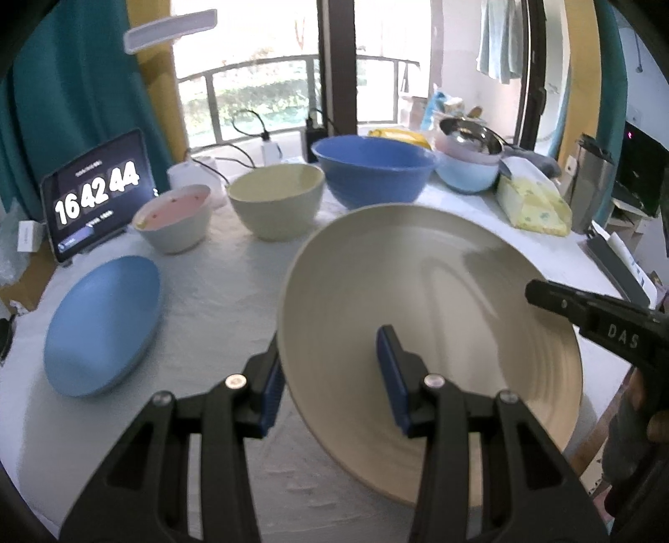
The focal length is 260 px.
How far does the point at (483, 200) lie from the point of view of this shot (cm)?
36.5 cm
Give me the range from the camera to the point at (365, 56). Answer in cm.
156.5 cm
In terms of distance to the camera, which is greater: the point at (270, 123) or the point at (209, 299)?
The point at (270, 123)
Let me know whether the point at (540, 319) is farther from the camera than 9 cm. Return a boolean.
True
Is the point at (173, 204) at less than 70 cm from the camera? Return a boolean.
True
